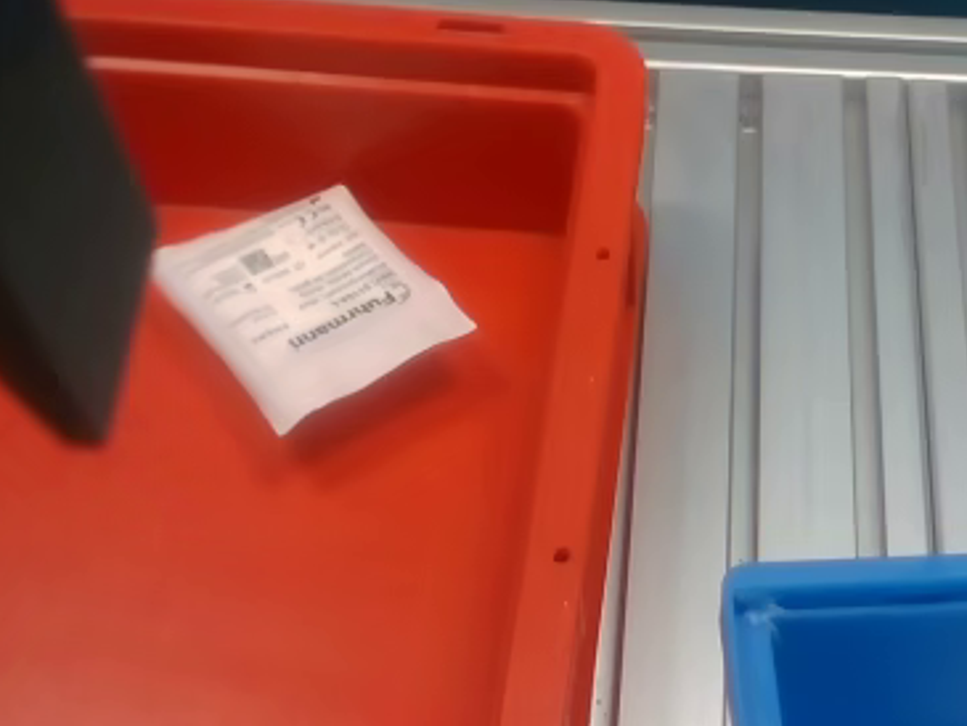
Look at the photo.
If the red box located at [237, 692] must leave the photo by the nearest side, which way does it travel, right or left?
Answer:
left
Poking the white packet located at [303, 295] so it moves toward the image's vertical centre line: right or left side?
Answer:
left
